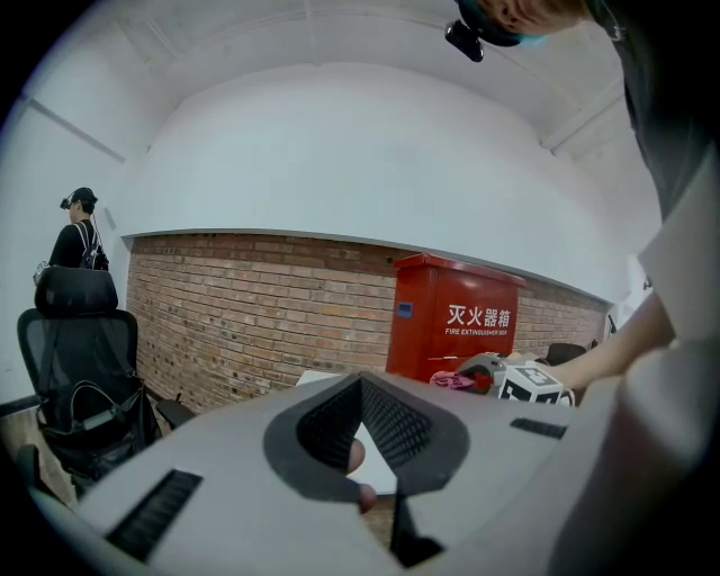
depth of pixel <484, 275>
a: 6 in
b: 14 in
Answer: b
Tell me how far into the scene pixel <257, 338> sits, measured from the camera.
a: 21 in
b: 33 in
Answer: b
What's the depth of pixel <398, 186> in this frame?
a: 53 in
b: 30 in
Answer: b
